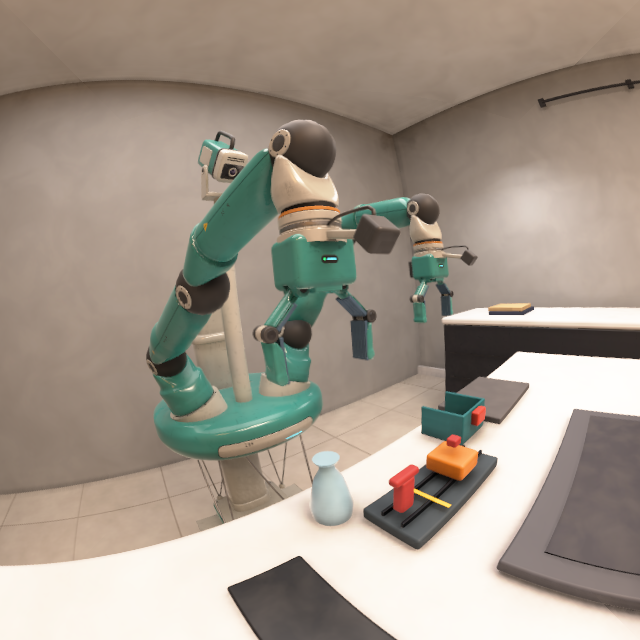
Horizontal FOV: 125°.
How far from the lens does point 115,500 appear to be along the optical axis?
119.9 cm

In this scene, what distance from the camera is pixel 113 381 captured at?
1.49 m

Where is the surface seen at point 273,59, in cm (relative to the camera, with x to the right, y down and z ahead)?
(-34.7, -194.7, 156.5)

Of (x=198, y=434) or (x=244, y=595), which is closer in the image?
(x=244, y=595)

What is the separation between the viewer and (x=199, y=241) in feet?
1.20

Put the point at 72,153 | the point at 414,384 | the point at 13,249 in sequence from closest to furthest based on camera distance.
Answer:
the point at 13,249 < the point at 72,153 < the point at 414,384

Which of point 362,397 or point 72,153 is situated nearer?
point 72,153

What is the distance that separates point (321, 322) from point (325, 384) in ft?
1.72

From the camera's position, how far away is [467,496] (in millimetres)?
289

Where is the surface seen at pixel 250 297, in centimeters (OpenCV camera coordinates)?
(-49.3, -16.0, 203.9)

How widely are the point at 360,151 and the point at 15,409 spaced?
11.895 feet

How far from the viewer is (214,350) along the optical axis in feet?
3.05

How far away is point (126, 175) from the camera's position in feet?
4.83

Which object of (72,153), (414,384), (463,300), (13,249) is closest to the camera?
(13,249)

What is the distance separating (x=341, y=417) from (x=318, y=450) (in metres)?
0.53

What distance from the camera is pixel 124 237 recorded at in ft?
4.96

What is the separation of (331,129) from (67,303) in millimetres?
2646

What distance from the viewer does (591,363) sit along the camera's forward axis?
617 mm

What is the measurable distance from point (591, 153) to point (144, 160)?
11.031 feet

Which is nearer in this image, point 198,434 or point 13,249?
point 198,434

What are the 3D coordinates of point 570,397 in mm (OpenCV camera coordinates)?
(565, 175, 476)

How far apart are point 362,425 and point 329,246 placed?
2.08 m

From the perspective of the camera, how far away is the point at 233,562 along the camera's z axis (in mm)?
238
